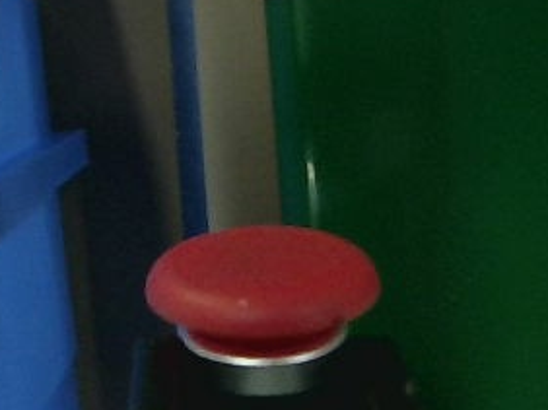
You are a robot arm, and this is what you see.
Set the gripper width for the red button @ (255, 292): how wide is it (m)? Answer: roughly 0.038 m
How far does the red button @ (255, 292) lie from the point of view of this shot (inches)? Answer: Estimated at 5.7 in.
